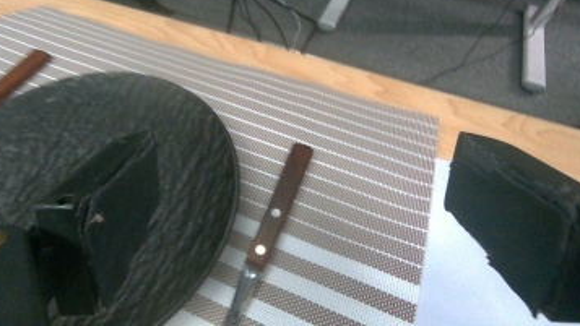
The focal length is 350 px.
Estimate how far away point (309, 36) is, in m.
1.36
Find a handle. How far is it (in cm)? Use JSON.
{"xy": [294, 167], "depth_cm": 25.9}
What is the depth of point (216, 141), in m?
0.26
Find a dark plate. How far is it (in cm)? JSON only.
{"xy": [8, 159], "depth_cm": 25.1}
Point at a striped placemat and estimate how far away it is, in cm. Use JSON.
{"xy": [343, 273], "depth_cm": 22.2}
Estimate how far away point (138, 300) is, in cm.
19.5
